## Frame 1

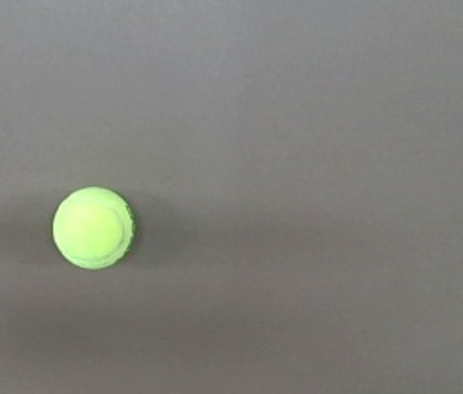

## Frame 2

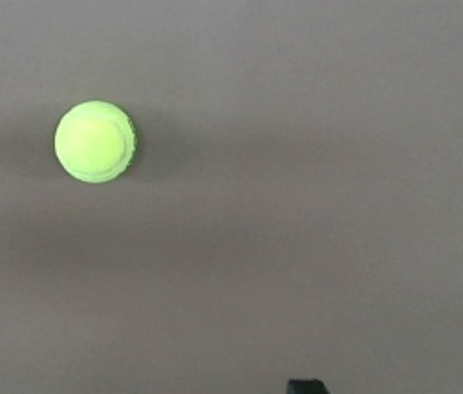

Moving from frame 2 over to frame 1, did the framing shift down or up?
up
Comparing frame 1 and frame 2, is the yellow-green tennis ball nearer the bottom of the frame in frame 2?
no
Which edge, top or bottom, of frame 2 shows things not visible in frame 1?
bottom
